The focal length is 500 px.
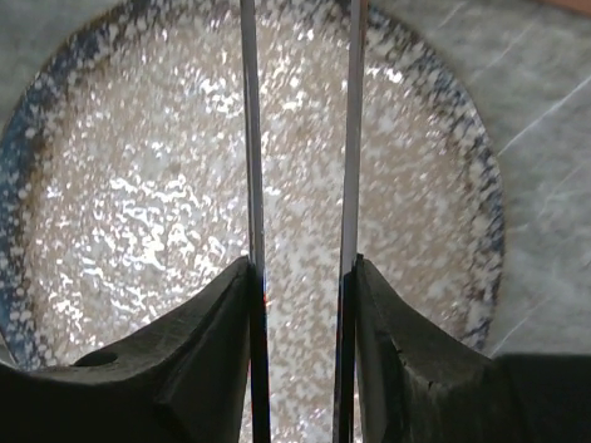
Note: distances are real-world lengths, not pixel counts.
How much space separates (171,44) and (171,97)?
0.03 metres

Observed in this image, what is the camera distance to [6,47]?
0.28 meters

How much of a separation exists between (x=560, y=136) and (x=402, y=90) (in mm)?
90

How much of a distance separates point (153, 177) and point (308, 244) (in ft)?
0.30

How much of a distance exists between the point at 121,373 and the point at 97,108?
23.4cm

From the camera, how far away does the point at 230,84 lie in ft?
0.86

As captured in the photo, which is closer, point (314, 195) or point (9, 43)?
point (314, 195)

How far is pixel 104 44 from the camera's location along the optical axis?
26.1 cm

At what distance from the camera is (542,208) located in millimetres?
258

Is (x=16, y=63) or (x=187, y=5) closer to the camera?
(x=187, y=5)

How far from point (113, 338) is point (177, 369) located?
222 mm

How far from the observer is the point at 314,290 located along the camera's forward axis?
0.867ft

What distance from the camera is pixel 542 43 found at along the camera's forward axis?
254 mm

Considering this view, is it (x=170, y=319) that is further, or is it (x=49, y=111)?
(x=49, y=111)

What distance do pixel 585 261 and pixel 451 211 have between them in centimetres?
8.0

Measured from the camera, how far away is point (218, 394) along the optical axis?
0.10 metres

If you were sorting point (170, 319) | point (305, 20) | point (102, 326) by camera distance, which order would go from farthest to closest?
point (102, 326), point (305, 20), point (170, 319)

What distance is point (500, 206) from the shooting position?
0.24m

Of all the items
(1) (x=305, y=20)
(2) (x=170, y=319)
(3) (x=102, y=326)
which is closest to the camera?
(2) (x=170, y=319)

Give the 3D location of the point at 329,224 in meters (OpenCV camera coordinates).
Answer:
(0.018, 0.001, 0.262)

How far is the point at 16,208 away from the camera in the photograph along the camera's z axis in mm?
272

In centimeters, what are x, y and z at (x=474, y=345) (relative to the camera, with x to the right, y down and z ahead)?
(9.0, 6.2, 24.3)

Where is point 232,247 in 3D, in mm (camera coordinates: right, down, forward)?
(-33, 14, 268)
